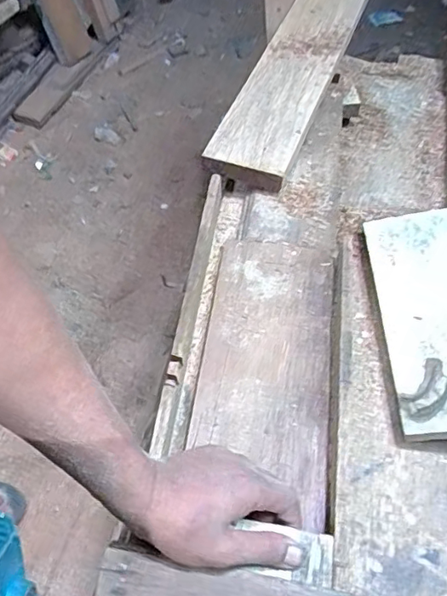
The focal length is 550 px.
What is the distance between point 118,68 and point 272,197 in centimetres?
147.4

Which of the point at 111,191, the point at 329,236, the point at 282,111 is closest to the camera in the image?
the point at 329,236

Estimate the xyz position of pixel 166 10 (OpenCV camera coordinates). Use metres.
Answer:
(-0.255, -1.284, 2.390)

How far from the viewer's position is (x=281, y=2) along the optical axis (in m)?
0.966

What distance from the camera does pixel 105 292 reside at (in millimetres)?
1409

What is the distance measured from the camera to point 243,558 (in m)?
0.400

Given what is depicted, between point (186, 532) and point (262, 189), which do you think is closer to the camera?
point (186, 532)

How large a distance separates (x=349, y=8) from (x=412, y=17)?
5.884 ft

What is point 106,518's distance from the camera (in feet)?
3.619

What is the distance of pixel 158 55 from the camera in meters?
1.936

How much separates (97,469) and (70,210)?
50.86 inches

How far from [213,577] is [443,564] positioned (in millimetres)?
241

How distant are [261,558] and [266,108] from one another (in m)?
0.555

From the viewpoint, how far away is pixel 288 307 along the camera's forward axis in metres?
0.590

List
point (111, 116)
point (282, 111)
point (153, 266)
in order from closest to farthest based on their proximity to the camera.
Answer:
point (282, 111) → point (153, 266) → point (111, 116)

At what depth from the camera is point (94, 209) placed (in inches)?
61.37

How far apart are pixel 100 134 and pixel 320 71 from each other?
3.572 ft

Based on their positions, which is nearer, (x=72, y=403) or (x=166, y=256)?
(x=72, y=403)

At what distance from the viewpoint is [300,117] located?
0.733 meters

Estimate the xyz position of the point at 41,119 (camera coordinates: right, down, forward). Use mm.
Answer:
(-589, -577, 1720)

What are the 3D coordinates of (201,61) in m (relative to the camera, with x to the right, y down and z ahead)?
(-0.079, -0.839, 1.911)

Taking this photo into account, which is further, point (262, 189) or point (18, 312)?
point (262, 189)

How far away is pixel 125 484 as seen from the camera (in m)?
0.375
